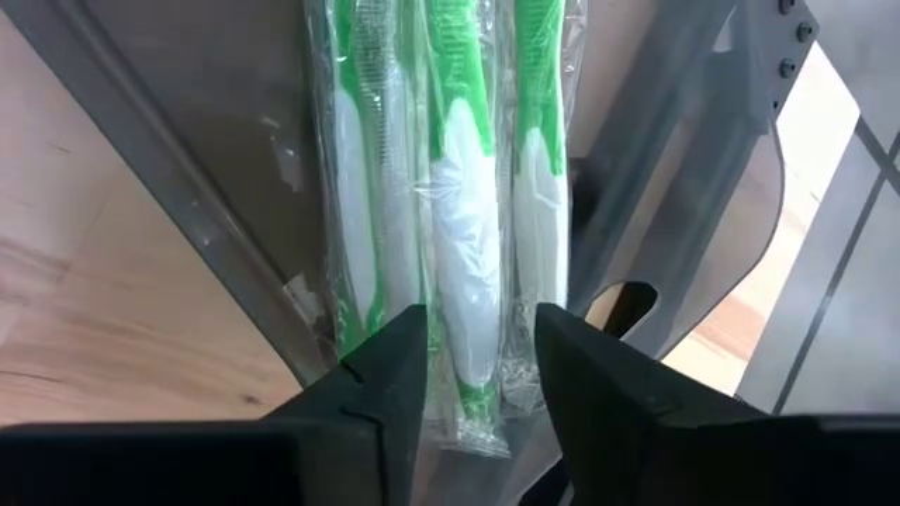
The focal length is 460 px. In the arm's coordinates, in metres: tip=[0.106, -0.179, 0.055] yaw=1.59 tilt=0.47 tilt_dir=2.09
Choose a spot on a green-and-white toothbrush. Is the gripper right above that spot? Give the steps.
Green-and-white toothbrush: at (461, 241)
Spot straight below the gripper: (492, 327)
Error right in the picture ~ -0.012 m
Error up in the picture ~ 0.022 m
Picture right, in the arm's axes = (cos(yaw), sin(yaw)) = (cos(1.59), sin(1.59)) = (-0.019, 1.000)
Picture up, in the arm's axes = (-sin(yaw), cos(yaw)) = (-1.000, -0.019)
Move = error right * picture right + error up * picture up = -0.012 * (-0.019, 1.000) + 0.022 * (-1.000, -0.019) = (-0.022, -0.012) m
Target = tip + move = (0.106, -0.179) + (-0.022, -0.012) = (0.084, -0.191) m
Distance to move = sqrt((-0.022)**2 + (-0.012)**2) = 0.025 m
Lined up (within 0.02 m)? 0.025 >= 0.02, so no
